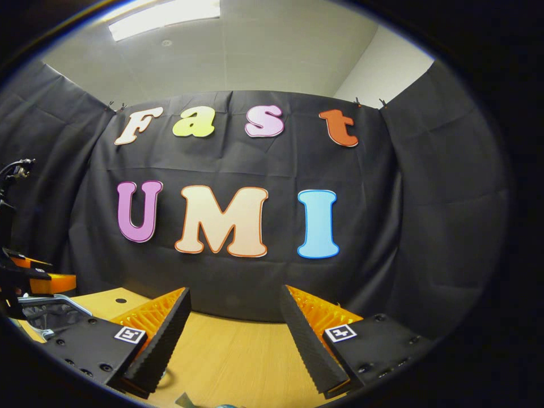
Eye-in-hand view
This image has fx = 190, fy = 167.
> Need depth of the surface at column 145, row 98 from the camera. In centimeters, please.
184.3 cm.
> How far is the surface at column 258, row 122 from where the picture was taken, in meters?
0.856 m.
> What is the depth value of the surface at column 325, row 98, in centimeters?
91.1 cm.
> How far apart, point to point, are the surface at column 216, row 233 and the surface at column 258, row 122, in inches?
25.8 in.
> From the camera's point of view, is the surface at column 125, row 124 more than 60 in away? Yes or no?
No.
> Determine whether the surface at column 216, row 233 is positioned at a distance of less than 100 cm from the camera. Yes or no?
Yes.
